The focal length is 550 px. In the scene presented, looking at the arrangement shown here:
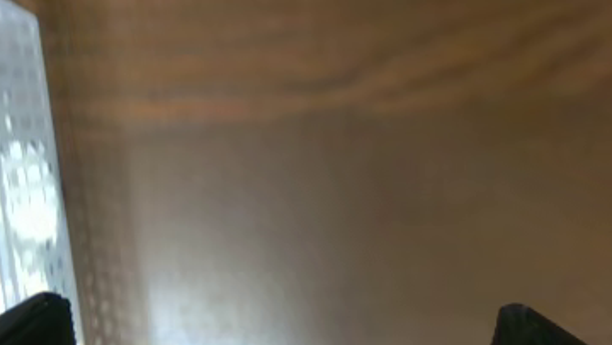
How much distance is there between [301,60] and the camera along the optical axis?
1.069ft

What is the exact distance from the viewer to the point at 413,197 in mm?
338

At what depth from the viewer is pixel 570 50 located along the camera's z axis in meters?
0.33

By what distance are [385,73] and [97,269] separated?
211mm

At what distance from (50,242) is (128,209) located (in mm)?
48

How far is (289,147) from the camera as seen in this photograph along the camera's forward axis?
331mm

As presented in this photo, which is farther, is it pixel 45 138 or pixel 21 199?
pixel 45 138

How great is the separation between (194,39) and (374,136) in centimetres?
12.2

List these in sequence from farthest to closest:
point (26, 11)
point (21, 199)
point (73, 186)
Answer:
point (73, 186), point (26, 11), point (21, 199)

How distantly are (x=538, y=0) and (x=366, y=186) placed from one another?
15.0 centimetres

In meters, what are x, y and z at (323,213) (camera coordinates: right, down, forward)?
(0.010, 0.024, 0.337)

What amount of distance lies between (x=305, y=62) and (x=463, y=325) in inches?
7.38

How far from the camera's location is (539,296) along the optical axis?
34.8cm

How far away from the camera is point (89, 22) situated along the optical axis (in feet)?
1.04

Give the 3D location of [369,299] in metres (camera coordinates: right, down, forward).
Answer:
(0.038, 0.077, 0.344)

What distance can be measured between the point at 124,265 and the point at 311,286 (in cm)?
11.5

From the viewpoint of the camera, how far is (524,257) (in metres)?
0.34

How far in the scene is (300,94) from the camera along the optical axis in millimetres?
328

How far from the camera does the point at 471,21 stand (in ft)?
1.07

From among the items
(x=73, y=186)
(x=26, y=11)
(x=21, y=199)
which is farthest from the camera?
(x=73, y=186)

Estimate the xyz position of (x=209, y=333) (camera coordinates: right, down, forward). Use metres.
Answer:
(-0.059, 0.099, 0.342)

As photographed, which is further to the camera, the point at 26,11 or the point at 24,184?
the point at 26,11

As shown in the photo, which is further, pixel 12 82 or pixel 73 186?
pixel 73 186
